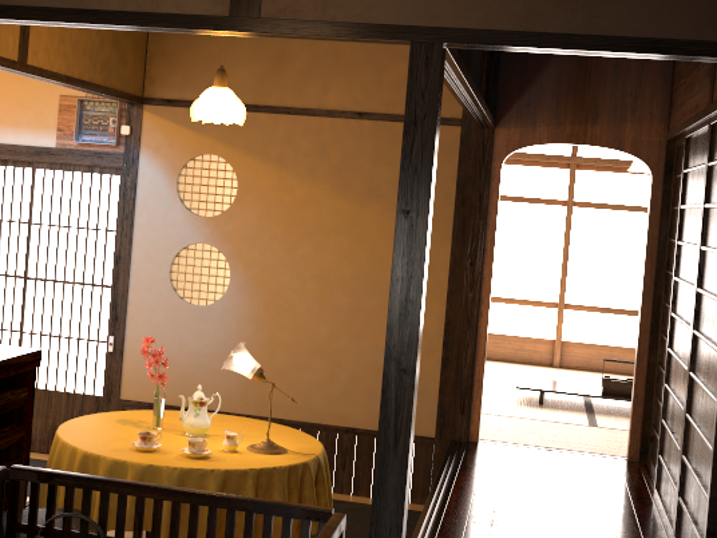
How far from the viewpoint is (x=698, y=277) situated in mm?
5532

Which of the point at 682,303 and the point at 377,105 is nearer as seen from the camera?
the point at 682,303

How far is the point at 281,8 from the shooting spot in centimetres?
380

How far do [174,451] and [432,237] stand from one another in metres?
2.74

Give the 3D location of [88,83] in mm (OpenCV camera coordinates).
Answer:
(-1603, -1101, 6936)

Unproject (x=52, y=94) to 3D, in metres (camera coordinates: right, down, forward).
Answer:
(-2.10, -1.20, 8.00)

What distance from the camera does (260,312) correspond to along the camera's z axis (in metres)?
7.85

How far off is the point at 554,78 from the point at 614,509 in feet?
8.94

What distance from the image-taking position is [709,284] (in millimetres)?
5261

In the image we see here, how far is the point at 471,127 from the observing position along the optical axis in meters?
7.57

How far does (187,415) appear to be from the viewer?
5853mm

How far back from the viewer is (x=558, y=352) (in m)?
11.7

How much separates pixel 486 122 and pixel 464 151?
1.83ft

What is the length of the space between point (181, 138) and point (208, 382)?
5.38ft

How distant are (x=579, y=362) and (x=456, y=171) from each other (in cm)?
464

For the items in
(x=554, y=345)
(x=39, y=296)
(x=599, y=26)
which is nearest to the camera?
(x=599, y=26)

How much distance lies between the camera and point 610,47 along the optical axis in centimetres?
364

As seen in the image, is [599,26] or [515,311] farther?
[515,311]

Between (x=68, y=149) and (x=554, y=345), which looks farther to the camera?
(x=554, y=345)

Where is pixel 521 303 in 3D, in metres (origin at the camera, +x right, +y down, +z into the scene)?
(1.59, 0.33, 11.78)

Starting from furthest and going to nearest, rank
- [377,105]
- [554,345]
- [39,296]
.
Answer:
[554,345]
[39,296]
[377,105]

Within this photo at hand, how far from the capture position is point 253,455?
18.3 feet

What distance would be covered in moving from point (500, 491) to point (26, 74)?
3.35 meters
